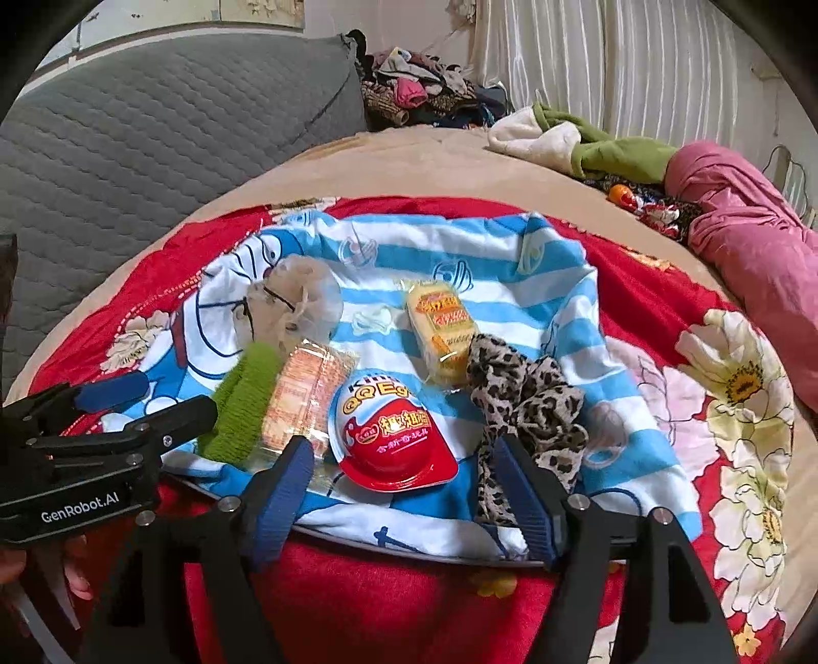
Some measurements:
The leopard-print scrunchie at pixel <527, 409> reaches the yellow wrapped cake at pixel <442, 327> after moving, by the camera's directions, 0.04 m left, 0.04 m up and 0.05 m forward.
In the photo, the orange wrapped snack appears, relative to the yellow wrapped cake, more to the left.
